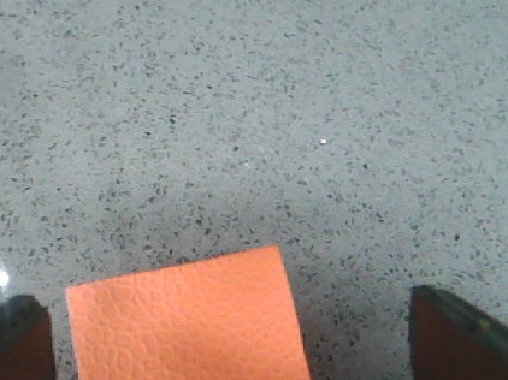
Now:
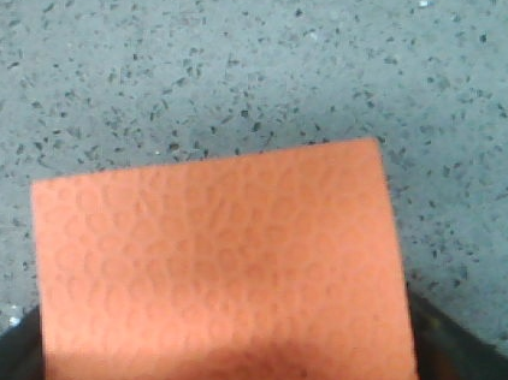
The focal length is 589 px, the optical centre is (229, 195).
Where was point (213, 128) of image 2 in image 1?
[176, 233]
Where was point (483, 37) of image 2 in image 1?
[365, 166]
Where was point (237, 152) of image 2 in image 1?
[194, 251]
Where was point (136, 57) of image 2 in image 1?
[118, 181]
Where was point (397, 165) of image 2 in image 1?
[308, 258]
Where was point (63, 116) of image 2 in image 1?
[64, 226]
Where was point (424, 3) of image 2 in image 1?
[324, 141]
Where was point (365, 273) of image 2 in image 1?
[275, 334]
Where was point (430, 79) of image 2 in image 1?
[329, 196]
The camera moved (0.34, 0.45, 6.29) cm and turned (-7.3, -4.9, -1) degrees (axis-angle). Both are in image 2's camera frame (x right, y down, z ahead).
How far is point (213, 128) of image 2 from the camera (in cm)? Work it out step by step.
Match in image 1: (176, 233)
Lens distortion: small
Without the rotation = (176, 233) rotated by (7.3, 4.9, 1) degrees = (227, 157)
Shift in y = 157 - 128 = 29 px
Pixels from centre = 157 - 195 = -38 px
Depth = (focal length * move down - pixels from centre * move ahead) / shift = (589 * 0.45 - (-38) * 6.29) / 29 = (265.05 - (-239.02)) / 29 = 504.07 / 29 = 17.4 cm
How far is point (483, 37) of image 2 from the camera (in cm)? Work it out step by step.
Match in image 1: (365, 166)
Lens distortion: small
Without the rotation = (365, 166) rotated by (7.3, 4.9, 1) degrees = (423, 91)
Shift in x = 423 - 483 = -60 px
Pixels from centre = 423 - 229 = 194 px
Depth = (focal length * move right - pixels from centre * move ahead) / shift = (589 * 0.34 - 194 * 6.29) / (-60) = (200.26 - 1220.26) / (-60) = -1020 / (-60) = 17.0 cm
